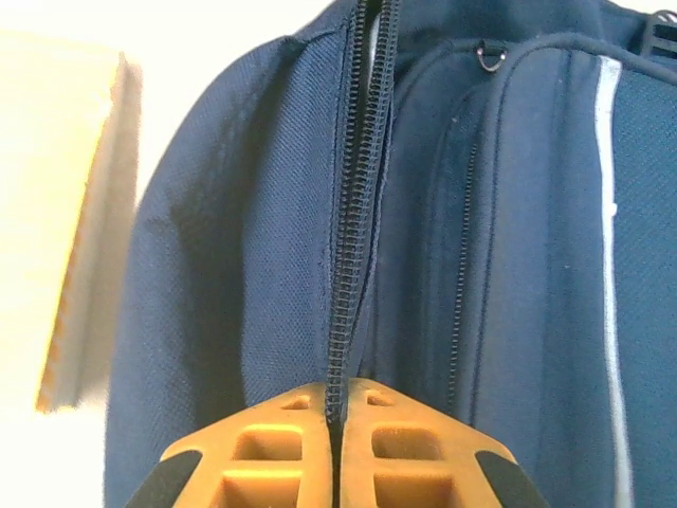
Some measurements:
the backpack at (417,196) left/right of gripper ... Right.
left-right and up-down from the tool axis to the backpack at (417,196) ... Right: 0.03 m, then up: 0.03 m.
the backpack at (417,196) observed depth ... 0.15 m.
